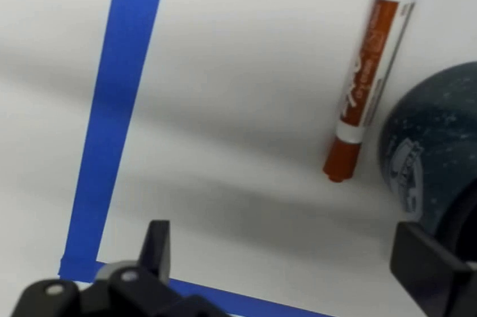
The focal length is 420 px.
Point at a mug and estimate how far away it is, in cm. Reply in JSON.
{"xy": [471, 120], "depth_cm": 18.1}
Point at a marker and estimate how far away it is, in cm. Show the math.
Pixel: (368, 80)
Edges: (349, 73), (383, 85)
Size in pixels = √((383 − 349)² + (85 − 73)²) = 36 px
Real size ≈ 2.0 cm
Depth = focal length × real size / size in pixels = 420 × 2.0 / 36 = 23.3 cm
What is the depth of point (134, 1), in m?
0.207
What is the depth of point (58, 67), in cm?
22.6
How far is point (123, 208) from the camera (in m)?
0.278
